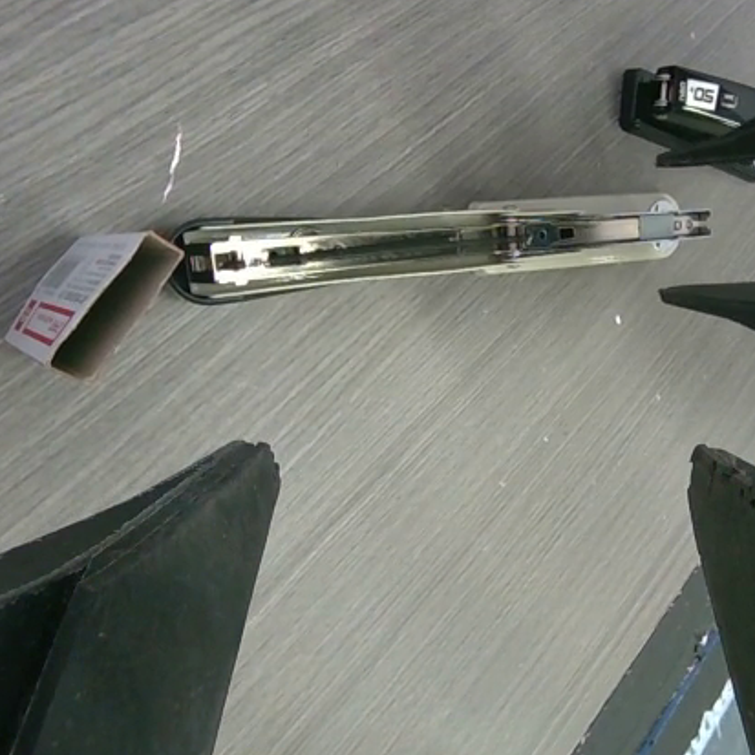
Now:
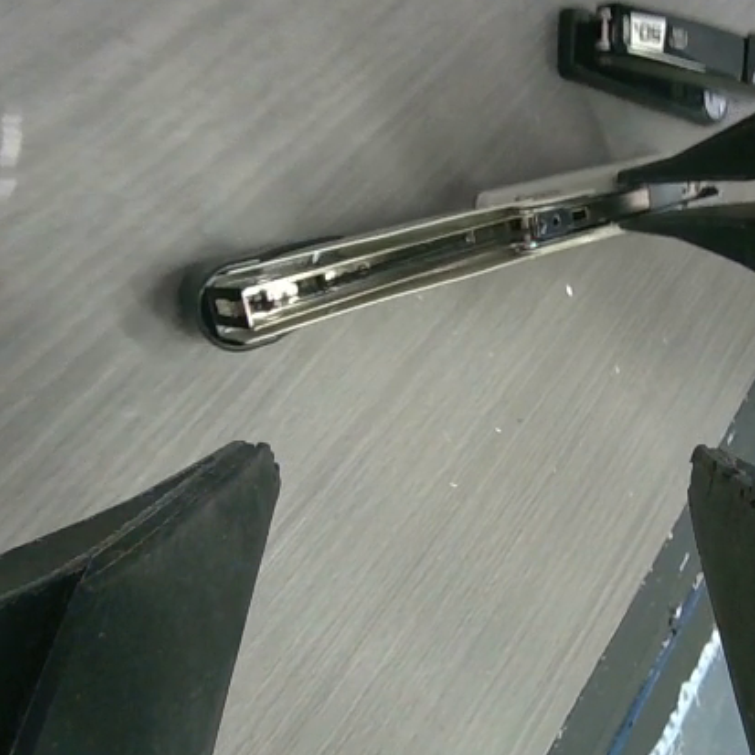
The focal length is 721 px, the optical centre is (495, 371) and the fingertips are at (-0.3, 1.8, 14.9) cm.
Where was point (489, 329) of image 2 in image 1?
[543, 347]
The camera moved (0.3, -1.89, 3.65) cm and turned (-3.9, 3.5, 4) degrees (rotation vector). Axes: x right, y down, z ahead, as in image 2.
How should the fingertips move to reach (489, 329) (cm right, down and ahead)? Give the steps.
In image 1: (543, 347)
Lens distortion: small
Corrected for the turn = (543, 347) rotated by (3.9, -3.5, -4) degrees = (496, 296)
Shift in y = 296 - 329 = -33 px
Pixels from centre = 296 - 371 = -75 px
Depth = (focal length × move down - pixels from centre × move ahead) / shift = (721 × (-1.89) - (-75) × 3.65) / (-33) = (-1362.69 - (-273.75)) / (-33) = -1088.94 / (-33) = 33.0 cm
Right of the camera = (x - centre x) × depth / focal length = (489 - 495) × 33.0 / 721 = -0.3 cm
Down from the camera = (y - centre y) × depth / focal length = (329 - 371) × 33.0 / 721 = -1.9 cm
Offset = (right, down, depth) - fingertips = (-0.3, -1.9, 33.0) - (-0.3, 1.8, 14.9) = (0.0, -3.7, 18.1) cm
Is that point where the fingertips would close? no
